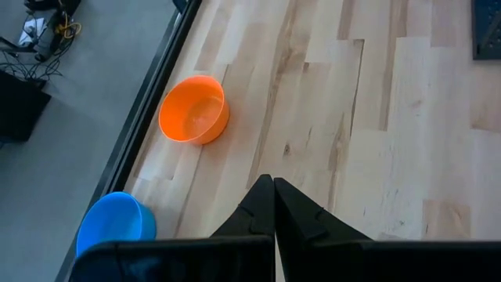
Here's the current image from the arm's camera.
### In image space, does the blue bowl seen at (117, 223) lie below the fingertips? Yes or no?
Yes.

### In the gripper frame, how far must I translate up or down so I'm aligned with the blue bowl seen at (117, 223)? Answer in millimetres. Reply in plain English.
The TCP, moving up or down in the end effector's frame to center on the blue bowl seen at (117, 223), needs to go 210 mm down.

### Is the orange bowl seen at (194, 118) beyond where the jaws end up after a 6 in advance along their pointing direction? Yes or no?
Yes.

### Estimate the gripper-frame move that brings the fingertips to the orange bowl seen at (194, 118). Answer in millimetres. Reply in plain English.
The TCP reaches the orange bowl seen at (194, 118) after a tool-frame translation of 115 mm to the left, 58 mm down and 345 mm forward.

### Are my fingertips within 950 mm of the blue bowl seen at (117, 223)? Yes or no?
Yes.

